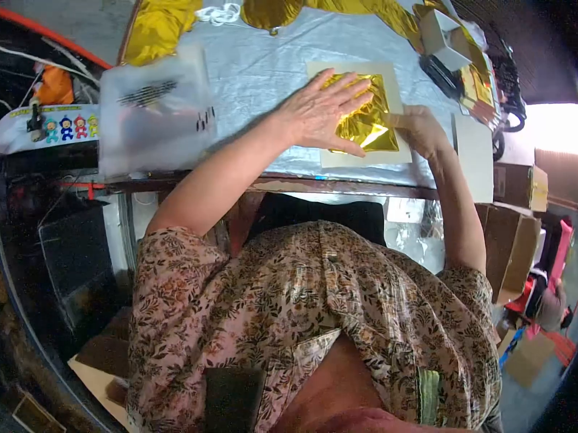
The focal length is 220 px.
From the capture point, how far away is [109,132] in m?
0.286

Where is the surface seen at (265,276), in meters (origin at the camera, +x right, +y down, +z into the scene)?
(-0.027, 0.072, 0.259)

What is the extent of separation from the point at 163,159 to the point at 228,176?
145 mm

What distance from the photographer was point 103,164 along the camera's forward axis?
29.2 cm

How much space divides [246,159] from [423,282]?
310mm

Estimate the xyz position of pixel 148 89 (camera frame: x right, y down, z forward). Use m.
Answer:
(-0.243, -0.232, 0.291)

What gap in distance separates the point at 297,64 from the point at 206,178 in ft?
0.832

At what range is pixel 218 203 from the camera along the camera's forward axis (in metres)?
0.279

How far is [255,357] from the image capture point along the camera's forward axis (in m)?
0.175

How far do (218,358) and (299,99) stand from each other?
1.152 feet

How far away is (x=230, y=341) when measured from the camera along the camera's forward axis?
0.183m

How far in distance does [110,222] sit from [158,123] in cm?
93.1

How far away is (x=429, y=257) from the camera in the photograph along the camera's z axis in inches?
50.00

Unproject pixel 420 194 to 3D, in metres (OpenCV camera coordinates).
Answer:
(0.258, -0.042, 0.377)

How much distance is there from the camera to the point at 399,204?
0.992 meters

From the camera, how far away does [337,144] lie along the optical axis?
0.334 m

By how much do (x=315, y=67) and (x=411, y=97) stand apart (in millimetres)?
202

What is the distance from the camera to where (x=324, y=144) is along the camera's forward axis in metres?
0.330
